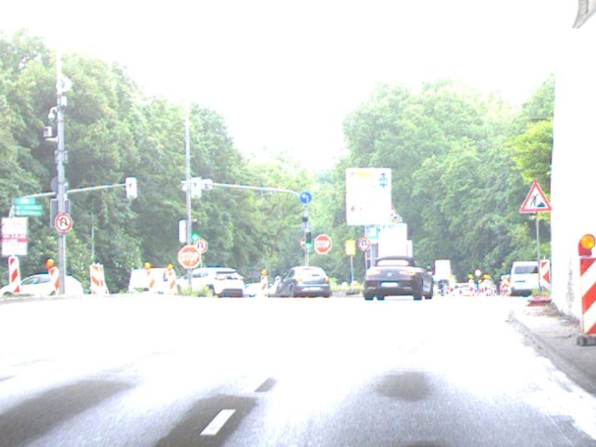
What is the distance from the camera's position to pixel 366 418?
23.0 metres

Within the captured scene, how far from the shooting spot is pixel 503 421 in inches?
883

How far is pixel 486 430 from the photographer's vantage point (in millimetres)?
21441

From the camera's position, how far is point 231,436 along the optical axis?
21.1m

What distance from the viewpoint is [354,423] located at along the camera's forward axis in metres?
22.3
